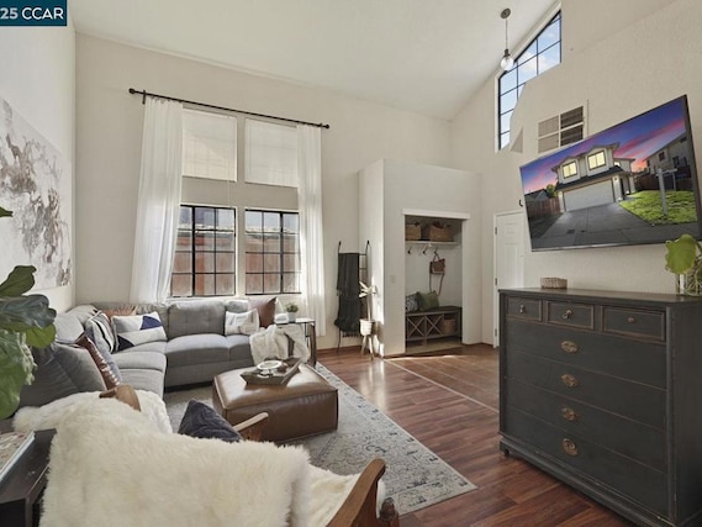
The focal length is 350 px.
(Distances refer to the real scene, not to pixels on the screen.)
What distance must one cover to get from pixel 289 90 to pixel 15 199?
386 centimetres

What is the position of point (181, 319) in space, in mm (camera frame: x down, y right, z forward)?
(680, -2061, 4362)

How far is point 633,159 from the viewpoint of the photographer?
2.06 meters

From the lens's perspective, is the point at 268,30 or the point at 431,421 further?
the point at 268,30

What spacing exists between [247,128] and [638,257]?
4.84 metres

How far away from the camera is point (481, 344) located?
5.87m

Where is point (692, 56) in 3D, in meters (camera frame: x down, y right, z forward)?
(-1.20, 1.98, 2.02)

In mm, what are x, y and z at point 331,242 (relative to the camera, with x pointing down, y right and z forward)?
(-331, -311, 5643)

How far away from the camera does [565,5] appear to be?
3.04m

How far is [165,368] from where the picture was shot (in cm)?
351

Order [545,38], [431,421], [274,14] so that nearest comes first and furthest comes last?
[431,421] → [274,14] → [545,38]

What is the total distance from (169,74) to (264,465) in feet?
18.0

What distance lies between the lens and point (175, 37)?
14.8 feet

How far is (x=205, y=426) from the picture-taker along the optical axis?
1.25 meters

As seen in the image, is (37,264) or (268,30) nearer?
(37,264)

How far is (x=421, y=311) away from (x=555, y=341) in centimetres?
377

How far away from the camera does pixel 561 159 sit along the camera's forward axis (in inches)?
96.7

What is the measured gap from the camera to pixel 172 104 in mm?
4684

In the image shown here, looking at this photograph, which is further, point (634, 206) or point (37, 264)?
point (37, 264)

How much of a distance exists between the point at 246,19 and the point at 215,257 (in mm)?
3033

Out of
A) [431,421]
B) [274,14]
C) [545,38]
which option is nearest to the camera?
[431,421]

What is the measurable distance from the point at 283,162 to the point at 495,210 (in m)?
3.44

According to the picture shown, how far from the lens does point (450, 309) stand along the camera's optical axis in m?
6.12
